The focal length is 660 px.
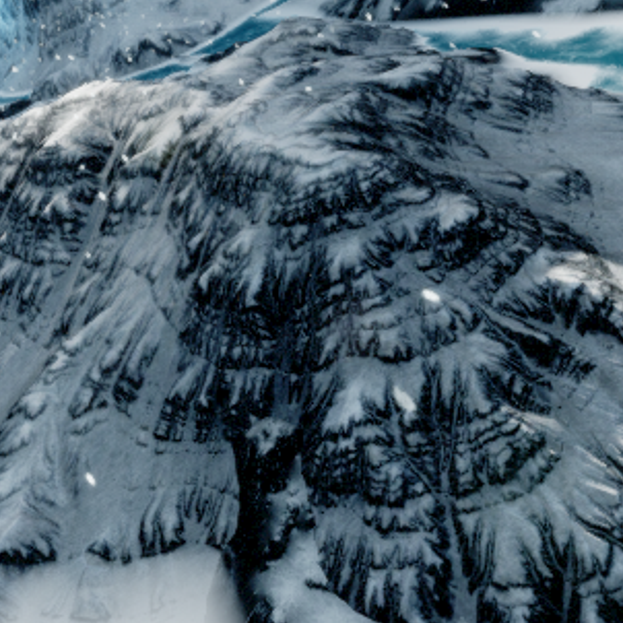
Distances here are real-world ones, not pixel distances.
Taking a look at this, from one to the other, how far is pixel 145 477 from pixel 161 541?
467 mm

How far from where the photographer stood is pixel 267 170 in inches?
200

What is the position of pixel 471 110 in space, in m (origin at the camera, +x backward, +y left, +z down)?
(-6.24, -1.50, -1.93)

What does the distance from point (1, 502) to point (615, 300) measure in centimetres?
443

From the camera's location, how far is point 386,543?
3802 mm

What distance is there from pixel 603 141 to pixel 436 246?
8.49ft

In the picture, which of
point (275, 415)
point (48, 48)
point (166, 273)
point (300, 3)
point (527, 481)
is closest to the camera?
point (527, 481)

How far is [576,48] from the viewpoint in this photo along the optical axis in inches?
339

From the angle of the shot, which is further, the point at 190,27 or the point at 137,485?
the point at 190,27

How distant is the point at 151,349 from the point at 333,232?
176 centimetres

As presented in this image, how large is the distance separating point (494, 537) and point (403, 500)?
477 millimetres

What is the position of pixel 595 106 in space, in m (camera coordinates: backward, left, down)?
(-6.49, -2.73, -2.02)

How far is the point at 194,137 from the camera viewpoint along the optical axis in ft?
20.6

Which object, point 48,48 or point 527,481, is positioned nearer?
point 527,481

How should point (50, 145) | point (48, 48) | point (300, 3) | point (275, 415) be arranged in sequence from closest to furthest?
point (275, 415), point (50, 145), point (300, 3), point (48, 48)

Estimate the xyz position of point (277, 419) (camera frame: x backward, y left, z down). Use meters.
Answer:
(-4.41, 0.24, 0.67)

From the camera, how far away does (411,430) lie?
13.0 feet

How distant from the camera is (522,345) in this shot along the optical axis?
13.4ft

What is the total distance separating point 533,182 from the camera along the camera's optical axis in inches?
209

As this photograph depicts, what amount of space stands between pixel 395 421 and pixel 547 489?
0.83 m

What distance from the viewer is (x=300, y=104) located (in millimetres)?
6038

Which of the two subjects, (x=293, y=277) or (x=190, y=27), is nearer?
(x=293, y=277)

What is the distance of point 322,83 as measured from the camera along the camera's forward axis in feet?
21.6
